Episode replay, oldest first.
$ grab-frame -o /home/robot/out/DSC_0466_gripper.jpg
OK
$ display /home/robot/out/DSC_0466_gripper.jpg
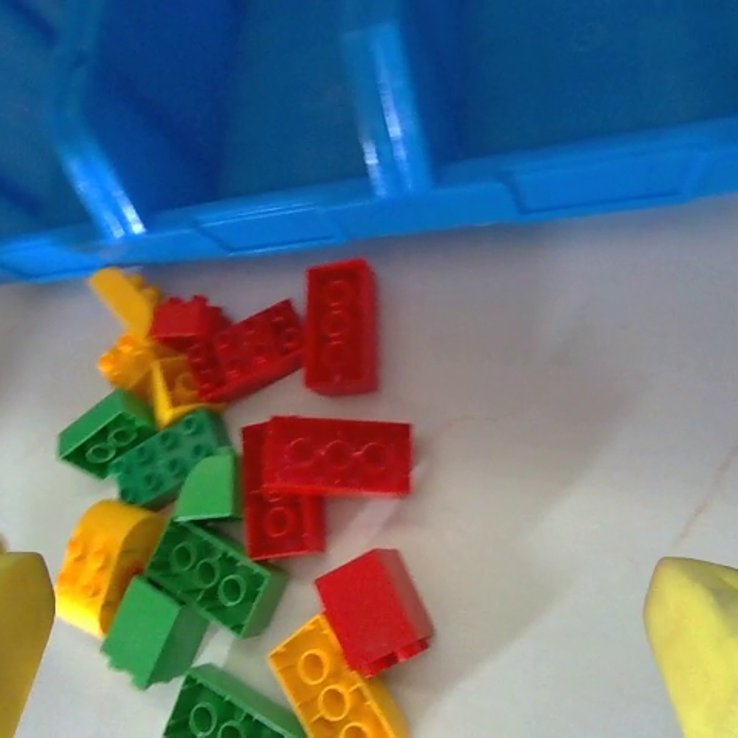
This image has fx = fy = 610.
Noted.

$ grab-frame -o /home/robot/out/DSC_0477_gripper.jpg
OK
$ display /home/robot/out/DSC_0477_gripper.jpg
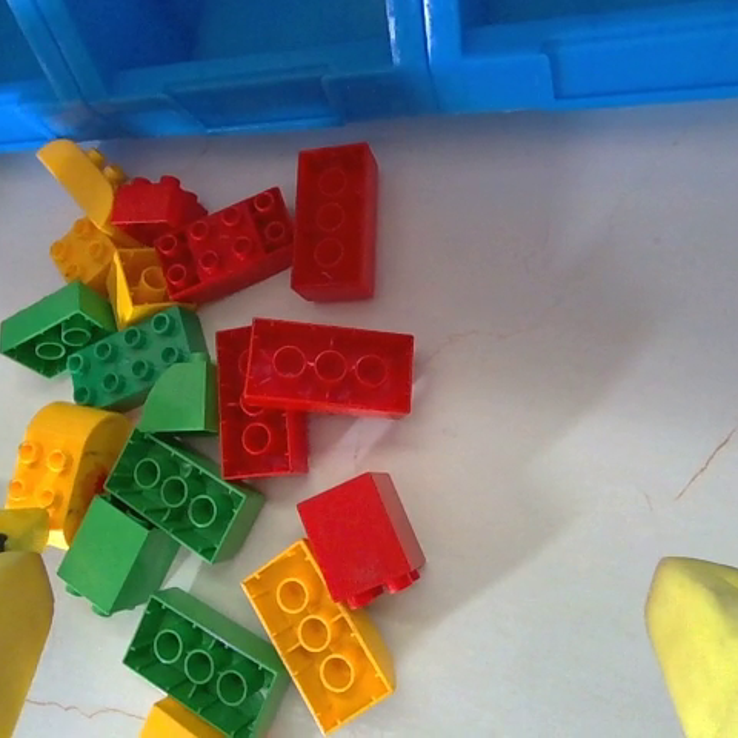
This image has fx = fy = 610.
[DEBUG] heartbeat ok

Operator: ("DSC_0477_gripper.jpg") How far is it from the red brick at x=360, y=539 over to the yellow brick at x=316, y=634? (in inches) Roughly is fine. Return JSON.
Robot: {"result_in": 2}
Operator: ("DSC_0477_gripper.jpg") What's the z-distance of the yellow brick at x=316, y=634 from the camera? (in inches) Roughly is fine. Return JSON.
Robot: {"result_in": 9}
